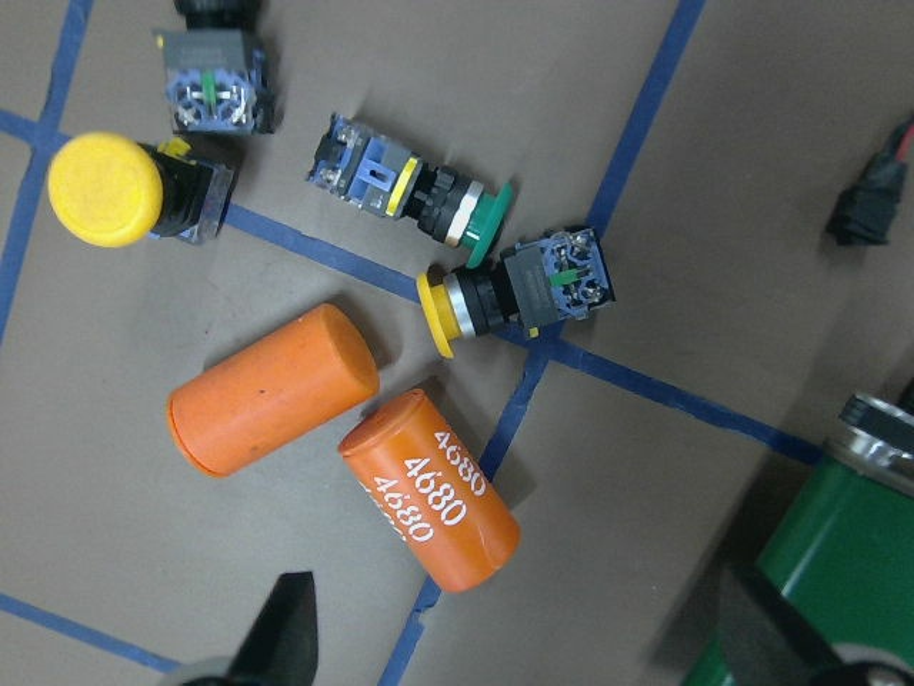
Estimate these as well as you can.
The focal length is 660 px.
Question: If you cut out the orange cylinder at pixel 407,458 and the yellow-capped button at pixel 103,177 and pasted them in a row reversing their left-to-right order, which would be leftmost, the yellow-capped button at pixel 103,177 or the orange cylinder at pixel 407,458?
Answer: the orange cylinder

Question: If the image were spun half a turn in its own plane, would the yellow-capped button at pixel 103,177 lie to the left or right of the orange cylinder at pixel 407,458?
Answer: right

